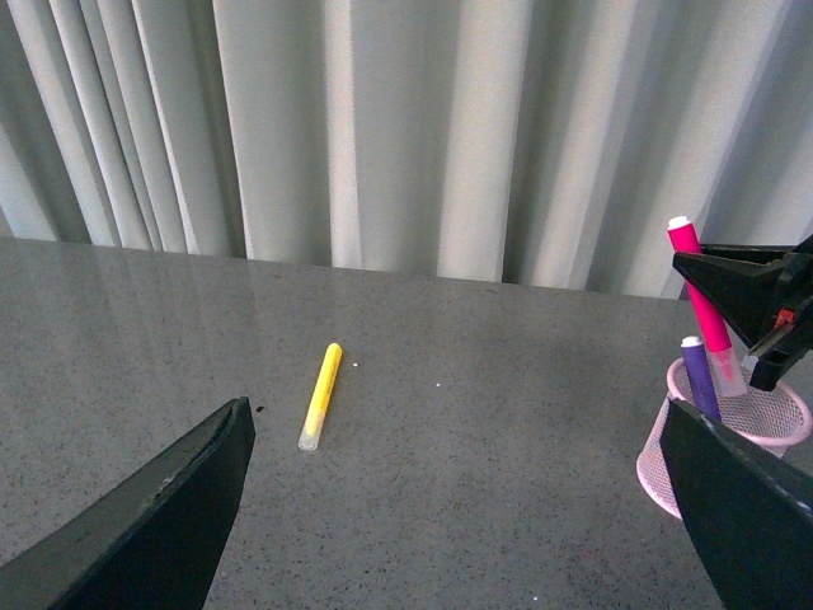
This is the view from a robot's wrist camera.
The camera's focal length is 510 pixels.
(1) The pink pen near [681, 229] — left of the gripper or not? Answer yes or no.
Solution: No.
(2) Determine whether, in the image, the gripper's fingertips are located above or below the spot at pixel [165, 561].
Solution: Above.
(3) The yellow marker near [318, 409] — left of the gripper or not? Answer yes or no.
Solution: Yes.
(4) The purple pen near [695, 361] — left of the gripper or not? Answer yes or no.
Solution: No.
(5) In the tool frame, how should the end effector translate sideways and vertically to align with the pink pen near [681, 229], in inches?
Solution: 6.5 inches right, then 1.7 inches down.
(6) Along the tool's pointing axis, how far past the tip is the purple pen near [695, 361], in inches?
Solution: 8.4 inches.
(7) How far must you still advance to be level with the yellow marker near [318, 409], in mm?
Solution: 264 millimetres.
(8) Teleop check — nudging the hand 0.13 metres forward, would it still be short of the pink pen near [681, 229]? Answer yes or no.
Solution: Yes.
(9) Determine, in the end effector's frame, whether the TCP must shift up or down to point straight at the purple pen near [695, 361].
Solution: Down.
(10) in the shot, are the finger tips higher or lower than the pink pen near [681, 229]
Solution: Lower.
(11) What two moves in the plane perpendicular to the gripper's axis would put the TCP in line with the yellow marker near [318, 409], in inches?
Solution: 3.4 inches left, then 8.9 inches down.
